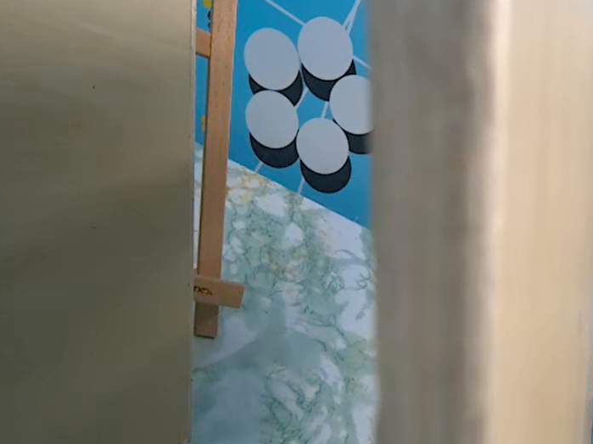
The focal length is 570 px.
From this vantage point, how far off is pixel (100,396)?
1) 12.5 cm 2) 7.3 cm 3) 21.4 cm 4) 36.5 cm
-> 4)
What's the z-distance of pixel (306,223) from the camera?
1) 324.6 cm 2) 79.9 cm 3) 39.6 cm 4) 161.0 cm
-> 2)
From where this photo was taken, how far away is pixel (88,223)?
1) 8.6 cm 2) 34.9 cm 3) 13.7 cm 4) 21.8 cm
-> 2)
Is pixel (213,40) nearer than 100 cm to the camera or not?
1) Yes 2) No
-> 1)
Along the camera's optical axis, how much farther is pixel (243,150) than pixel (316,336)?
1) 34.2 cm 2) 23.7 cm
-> 1)
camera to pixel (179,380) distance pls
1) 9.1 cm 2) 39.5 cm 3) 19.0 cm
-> 2)
